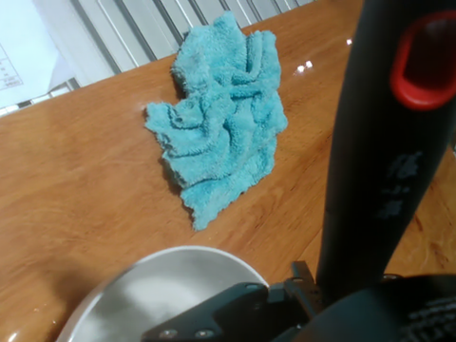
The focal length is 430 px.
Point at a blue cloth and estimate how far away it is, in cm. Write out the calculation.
Location: (217, 131)
Edges: (188, 34), (258, 182)
Span in the image = sqrt((258 - 188)**2 + (182 - 34)**2) = 164 px
Actual span ~ 17.2 cm
Depth = focal length * actual span / span in the image = 430 * 17.2 / 164 = 45.1 cm
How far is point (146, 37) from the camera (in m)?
0.441
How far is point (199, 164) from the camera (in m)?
0.395
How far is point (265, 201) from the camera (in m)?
0.474
